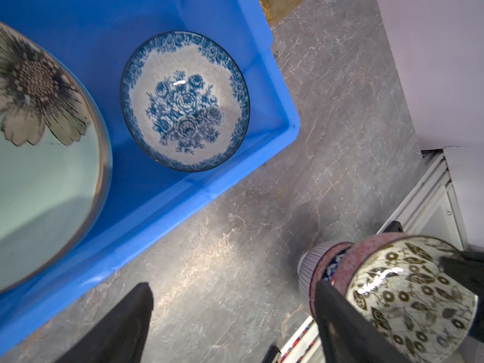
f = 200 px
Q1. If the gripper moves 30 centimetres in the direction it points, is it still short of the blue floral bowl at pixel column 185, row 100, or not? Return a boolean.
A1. false

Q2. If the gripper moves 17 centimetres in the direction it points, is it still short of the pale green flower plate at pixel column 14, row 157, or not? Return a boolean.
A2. false

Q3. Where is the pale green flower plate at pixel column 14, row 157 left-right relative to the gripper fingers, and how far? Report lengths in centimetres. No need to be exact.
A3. left by 17 centimetres

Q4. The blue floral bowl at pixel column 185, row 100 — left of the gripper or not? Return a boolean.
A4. true

